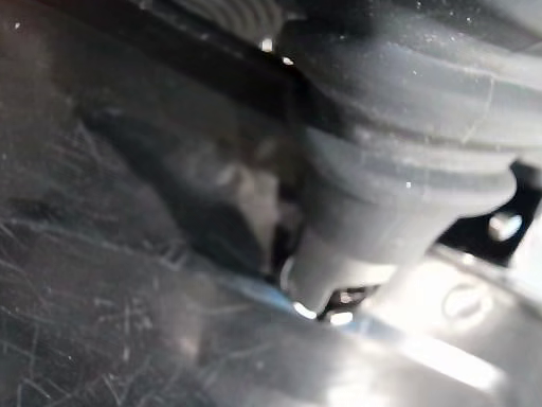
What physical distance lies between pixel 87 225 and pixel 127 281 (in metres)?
0.03

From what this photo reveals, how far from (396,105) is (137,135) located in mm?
100

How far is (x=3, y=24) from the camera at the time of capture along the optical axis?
0.12m

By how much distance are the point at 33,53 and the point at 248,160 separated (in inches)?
3.69

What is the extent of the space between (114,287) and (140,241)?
22mm

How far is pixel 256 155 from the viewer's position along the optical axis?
4.88 inches

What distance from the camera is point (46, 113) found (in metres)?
0.13

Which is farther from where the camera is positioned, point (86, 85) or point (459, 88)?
point (86, 85)

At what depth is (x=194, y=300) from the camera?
0.13m

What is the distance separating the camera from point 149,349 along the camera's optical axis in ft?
0.43

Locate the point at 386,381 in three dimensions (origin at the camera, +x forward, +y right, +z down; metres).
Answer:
(0.138, 0.049, 0.074)

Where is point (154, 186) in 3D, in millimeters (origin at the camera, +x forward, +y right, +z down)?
(131, -48, -7)

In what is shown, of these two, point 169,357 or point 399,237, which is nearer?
point 399,237

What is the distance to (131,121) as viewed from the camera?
12.6cm

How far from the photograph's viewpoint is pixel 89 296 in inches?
5.18

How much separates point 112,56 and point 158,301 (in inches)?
3.88

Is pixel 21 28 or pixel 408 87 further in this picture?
pixel 21 28

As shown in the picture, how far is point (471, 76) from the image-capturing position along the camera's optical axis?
0.230 ft

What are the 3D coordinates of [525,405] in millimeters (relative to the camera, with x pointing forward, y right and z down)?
(145, 112, 88)

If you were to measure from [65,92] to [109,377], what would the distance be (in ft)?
0.38

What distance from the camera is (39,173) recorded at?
13.1cm
